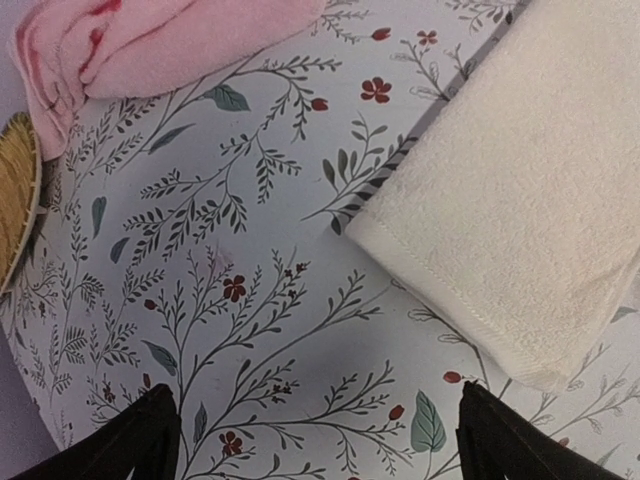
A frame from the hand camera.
The pink towel located at 76,50 sits 277mm from the gripper's fingertips.
